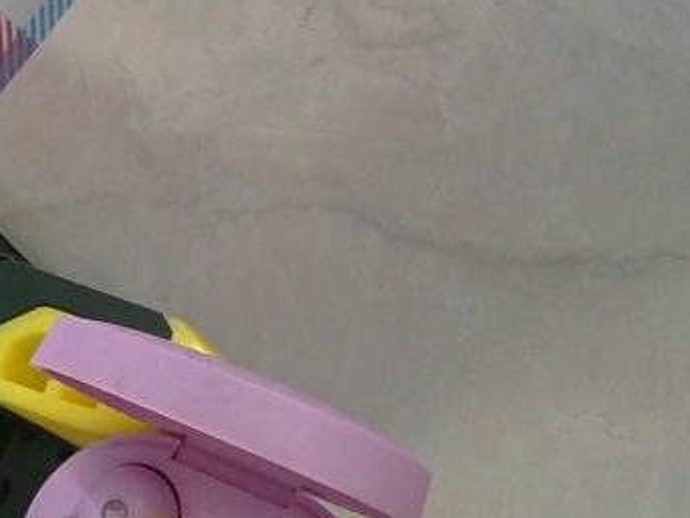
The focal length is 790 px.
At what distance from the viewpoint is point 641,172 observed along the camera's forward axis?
36.5 cm

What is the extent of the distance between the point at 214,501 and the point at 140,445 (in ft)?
0.052

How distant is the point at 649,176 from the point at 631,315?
0.066 metres

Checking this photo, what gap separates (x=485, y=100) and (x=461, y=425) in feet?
0.551

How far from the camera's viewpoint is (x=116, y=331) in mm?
98

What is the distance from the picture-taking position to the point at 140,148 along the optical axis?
1.652 feet

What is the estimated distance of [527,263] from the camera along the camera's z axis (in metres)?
0.367

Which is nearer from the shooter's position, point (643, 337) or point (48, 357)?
point (48, 357)

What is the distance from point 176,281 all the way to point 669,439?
0.260 meters

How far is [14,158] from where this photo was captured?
555 millimetres

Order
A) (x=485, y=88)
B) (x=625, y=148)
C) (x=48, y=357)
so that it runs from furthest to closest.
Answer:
(x=485, y=88) → (x=625, y=148) → (x=48, y=357)

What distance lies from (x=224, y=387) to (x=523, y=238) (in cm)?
29.7

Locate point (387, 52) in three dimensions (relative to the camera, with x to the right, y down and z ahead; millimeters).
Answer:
(23, -117, 453)

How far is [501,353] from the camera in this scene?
354 millimetres

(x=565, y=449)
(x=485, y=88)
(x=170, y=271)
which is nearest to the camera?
(x=565, y=449)

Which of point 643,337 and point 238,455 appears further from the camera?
point 643,337

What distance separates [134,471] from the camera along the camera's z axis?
0.123 meters

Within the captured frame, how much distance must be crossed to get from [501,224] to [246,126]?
174 millimetres

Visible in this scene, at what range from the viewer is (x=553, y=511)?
1.046 ft

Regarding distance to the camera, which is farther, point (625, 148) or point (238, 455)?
point (625, 148)

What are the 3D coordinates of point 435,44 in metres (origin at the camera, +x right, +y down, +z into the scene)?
(0.048, -0.118, 0.441)

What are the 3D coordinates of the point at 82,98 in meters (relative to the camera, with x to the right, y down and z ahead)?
(-0.190, -0.117, 0.551)

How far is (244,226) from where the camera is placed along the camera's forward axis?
440 millimetres
